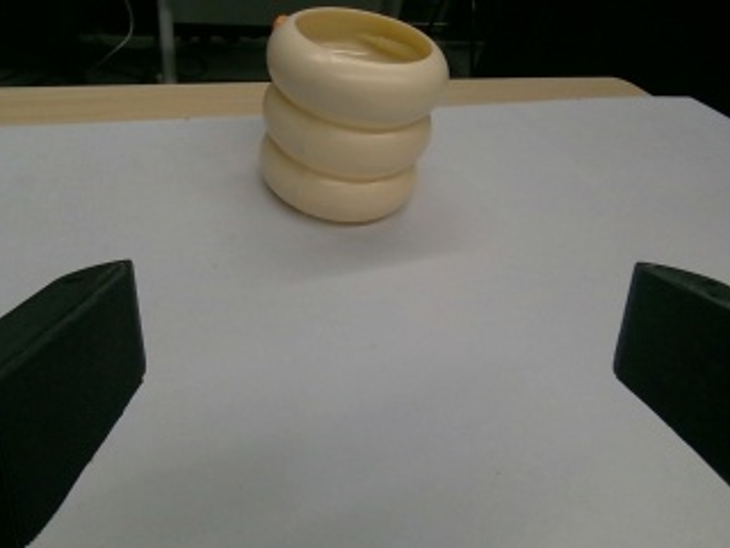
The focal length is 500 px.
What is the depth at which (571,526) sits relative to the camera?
0.201 metres

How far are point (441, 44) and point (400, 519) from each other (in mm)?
2482

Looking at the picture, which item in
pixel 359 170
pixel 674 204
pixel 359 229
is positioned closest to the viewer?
pixel 359 170

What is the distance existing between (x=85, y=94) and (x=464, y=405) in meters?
0.388

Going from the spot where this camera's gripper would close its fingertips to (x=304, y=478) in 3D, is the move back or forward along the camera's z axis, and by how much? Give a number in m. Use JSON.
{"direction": "forward", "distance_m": 0.079}

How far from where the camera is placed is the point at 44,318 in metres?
0.066

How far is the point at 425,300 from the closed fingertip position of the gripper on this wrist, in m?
0.165

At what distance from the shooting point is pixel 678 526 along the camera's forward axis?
210 mm

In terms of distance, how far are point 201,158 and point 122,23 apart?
152.1 centimetres

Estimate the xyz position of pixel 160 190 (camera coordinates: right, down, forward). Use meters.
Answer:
(-0.126, -0.051, 0.298)

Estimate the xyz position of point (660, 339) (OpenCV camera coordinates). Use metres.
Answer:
(0.051, 0.011, 0.087)

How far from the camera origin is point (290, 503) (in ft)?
0.604

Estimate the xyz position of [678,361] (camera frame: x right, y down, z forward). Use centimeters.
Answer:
(5.2, 1.5, 8.4)

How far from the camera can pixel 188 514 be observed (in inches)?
6.83

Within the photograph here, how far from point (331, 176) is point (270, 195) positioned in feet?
0.179

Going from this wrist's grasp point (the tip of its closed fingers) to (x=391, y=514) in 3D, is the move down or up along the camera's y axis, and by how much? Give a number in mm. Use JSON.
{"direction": "down", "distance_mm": 86}

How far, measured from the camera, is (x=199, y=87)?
0.443 metres

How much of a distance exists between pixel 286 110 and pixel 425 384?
0.162m

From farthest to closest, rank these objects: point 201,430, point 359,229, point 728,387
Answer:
point 359,229
point 201,430
point 728,387

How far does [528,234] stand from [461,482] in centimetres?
19.1

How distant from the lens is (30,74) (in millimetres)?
1406

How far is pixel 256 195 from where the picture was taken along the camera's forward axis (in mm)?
313

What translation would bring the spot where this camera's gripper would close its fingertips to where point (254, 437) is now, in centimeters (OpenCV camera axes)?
(-5.1, 6.0, 8.7)

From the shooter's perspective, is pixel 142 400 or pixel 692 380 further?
pixel 142 400

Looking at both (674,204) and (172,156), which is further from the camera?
(674,204)

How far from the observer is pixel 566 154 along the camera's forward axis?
0.438 metres

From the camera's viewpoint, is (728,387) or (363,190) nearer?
(728,387)
